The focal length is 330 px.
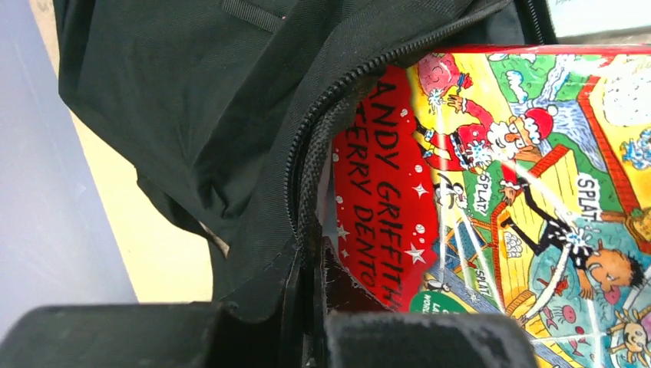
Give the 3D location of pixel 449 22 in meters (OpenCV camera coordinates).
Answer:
(0.046, -0.063, 0.127)

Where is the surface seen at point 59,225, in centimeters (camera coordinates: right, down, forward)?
(-31.8, 4.8, 38.5)

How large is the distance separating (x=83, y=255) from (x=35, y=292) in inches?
2.34

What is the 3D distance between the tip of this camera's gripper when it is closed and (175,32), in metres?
0.228

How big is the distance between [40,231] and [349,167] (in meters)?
0.400

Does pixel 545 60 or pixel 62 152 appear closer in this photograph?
pixel 545 60

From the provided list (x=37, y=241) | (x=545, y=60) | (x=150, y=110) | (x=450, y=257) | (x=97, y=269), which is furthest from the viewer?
(x=97, y=269)

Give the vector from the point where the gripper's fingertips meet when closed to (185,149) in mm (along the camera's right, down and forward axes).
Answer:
(-123, -57, 151)

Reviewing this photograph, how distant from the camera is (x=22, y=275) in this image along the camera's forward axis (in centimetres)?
34.7

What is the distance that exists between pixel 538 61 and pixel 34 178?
0.481 metres

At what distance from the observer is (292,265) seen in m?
0.102

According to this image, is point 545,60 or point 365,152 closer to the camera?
point 545,60

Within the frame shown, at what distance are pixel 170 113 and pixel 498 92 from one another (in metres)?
0.275

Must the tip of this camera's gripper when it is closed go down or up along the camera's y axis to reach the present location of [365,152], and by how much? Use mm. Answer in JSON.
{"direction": "up", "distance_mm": 39}

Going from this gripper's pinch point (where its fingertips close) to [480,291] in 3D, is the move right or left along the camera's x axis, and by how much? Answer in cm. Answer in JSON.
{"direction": "right", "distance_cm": 6.8}

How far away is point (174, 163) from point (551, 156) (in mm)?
301

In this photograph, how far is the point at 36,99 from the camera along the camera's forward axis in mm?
381

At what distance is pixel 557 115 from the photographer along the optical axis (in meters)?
0.103

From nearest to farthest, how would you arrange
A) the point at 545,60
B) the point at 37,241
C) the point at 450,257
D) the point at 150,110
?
the point at 545,60, the point at 450,257, the point at 150,110, the point at 37,241

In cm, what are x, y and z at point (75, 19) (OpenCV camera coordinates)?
(-24.1, -15.7, 31.0)

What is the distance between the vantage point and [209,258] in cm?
38.1

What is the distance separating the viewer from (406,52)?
11.9cm

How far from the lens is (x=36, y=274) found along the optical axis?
358mm

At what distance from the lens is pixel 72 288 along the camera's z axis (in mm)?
388

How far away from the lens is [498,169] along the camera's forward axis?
0.118 meters
